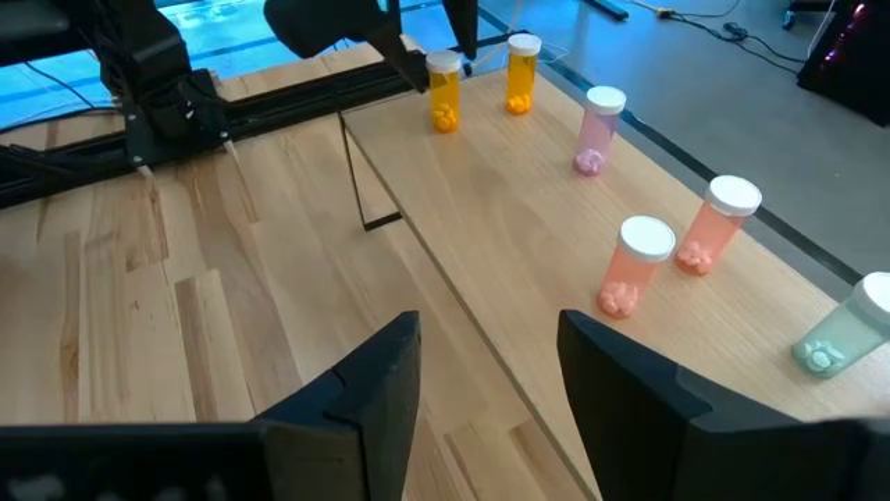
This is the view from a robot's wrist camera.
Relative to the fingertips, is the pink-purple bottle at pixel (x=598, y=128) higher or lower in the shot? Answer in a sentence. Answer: The pink-purple bottle at pixel (x=598, y=128) is higher in the shot.
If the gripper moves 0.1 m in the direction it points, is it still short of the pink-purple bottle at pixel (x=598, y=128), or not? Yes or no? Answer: yes
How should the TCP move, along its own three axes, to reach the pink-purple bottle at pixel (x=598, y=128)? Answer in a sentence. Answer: In the end effector's frame, the offset from the fingertips to the pink-purple bottle at pixel (x=598, y=128) is 9.2 cm right, 2.4 cm up and 23.3 cm forward.
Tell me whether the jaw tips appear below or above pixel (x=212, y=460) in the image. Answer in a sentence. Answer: The jaw tips appear above pixel (x=212, y=460) in the image.
